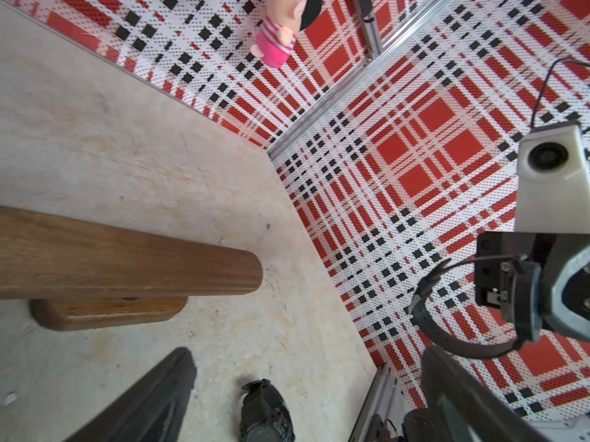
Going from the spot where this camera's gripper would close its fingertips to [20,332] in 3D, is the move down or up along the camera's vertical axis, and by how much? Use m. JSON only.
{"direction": "down", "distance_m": 0.028}

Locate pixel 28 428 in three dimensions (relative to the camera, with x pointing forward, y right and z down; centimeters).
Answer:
(17.5, -17.8, 13.0)

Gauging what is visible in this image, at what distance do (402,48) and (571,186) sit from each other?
2.486 feet

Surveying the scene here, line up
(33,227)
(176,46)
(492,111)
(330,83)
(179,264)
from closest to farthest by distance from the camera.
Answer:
(33,227)
(179,264)
(176,46)
(492,111)
(330,83)

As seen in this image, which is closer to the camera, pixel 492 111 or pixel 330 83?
pixel 492 111

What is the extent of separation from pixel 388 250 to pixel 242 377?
54.4 cm

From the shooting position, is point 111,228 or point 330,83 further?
point 330,83

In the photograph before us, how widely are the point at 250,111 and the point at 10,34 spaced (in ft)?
1.59

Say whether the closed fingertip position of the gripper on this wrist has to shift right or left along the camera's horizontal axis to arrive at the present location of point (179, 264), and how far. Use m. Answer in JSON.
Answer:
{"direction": "left", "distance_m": 0.110}

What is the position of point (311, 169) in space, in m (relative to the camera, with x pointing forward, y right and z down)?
(0.861, 0.059, -0.168)

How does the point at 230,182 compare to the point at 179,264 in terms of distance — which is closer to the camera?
the point at 179,264

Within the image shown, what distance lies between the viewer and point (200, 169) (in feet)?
1.62

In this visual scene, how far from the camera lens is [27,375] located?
0.616ft

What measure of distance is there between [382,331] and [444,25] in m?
0.85

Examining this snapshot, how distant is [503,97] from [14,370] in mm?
950

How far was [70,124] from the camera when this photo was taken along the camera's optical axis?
0.32m

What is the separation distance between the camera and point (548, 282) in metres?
0.13

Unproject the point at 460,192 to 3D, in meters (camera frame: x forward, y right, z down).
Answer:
(0.651, 0.447, -0.073)

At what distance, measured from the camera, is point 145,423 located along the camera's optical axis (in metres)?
0.07

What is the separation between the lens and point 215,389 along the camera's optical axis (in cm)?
28.7

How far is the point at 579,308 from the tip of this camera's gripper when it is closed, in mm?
191

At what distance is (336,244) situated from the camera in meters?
0.80

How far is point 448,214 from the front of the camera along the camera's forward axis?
662 millimetres

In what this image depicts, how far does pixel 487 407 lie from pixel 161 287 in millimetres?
220

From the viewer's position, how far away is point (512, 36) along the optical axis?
621 mm

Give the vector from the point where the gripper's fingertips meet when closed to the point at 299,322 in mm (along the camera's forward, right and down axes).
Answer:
(381, 5, 132)

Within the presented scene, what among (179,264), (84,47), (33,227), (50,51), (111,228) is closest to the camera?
(33,227)
